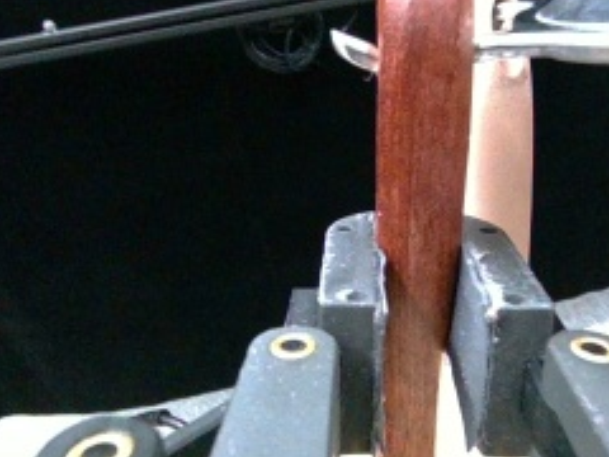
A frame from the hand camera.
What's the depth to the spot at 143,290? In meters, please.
Measured from the camera, the spot at 143,290 is 1.196 meters away.
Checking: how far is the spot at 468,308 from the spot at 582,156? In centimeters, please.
The actual distance between the spot at 468,308 and the spot at 582,156 is close to 118.9 centimeters.
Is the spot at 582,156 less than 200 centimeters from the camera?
yep
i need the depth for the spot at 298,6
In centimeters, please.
The spot at 298,6 lies at roughly 89.9 centimeters from the camera.
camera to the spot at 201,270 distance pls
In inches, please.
The spot at 201,270 lies at roughly 46.5 inches from the camera.
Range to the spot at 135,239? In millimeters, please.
In camera coordinates, the spot at 135,239 has a depth of 1142 millimeters.
